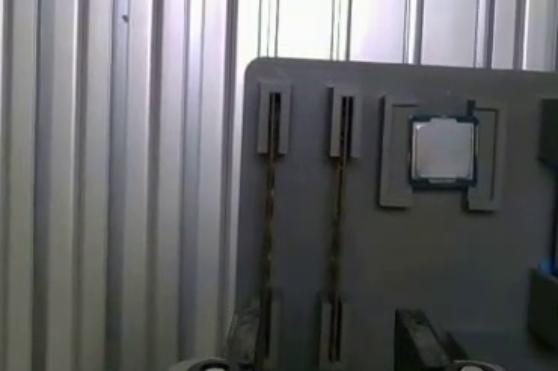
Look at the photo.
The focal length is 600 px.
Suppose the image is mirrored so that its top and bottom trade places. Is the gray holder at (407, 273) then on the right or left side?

Right.

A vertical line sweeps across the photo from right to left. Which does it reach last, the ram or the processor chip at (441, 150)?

The ram.

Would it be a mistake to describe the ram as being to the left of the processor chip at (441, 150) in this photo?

No.

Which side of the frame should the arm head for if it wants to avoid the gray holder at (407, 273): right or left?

Left.

